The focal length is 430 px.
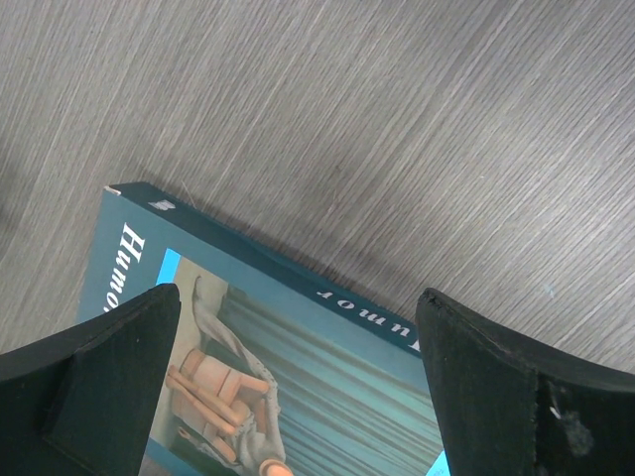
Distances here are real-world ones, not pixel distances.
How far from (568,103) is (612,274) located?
0.311ft

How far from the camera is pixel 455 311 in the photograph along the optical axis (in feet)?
0.385

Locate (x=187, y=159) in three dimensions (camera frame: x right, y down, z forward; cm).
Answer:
(-8.8, -5.3, 28.7)

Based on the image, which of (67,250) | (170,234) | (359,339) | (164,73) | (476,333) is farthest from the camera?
(67,250)

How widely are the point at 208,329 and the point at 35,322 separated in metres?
0.190

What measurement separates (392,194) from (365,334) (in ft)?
0.276

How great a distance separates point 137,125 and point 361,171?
0.519ft

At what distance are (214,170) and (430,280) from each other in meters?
0.155

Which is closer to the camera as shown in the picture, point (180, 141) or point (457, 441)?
point (457, 441)

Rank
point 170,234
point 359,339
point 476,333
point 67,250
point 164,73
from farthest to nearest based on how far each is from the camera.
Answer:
1. point 67,250
2. point 164,73
3. point 170,234
4. point 359,339
5. point 476,333

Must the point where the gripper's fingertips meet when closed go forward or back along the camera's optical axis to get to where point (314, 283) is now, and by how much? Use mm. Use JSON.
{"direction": "forward", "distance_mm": 113}

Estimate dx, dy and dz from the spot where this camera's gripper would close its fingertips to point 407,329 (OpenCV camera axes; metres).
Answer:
(0.060, 0.034, 0.104)

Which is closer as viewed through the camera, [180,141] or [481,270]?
[481,270]

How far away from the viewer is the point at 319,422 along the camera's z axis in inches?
9.90

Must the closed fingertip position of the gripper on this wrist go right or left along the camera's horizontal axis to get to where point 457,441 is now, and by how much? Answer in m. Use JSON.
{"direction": "right", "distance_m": 0.044}

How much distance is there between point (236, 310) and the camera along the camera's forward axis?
0.252 metres

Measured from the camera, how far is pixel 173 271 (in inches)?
10.26

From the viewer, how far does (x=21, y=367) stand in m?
0.075

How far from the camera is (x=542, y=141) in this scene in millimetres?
233

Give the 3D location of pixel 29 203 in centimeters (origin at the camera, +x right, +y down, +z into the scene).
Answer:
(-22.6, -2.7, 32.7)

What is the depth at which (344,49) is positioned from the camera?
0.820 ft

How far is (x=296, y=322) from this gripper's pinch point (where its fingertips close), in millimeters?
98

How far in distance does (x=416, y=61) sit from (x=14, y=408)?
9.46 inches

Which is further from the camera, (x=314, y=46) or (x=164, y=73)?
(x=164, y=73)

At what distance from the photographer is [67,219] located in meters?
0.320

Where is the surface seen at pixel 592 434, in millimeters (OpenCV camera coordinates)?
(39, 28, 60)

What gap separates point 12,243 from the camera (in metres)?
0.338
